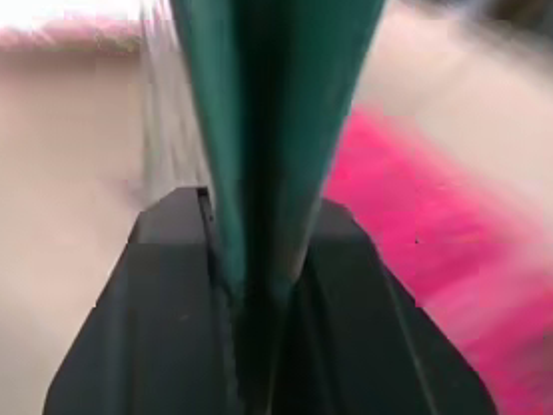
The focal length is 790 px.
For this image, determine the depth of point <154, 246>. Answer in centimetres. 7.2 cm
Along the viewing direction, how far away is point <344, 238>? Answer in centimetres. 7.6 cm
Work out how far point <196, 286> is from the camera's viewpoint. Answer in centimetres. 6.9 cm
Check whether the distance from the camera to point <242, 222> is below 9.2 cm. Yep
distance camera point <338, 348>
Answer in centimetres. 6.7 cm
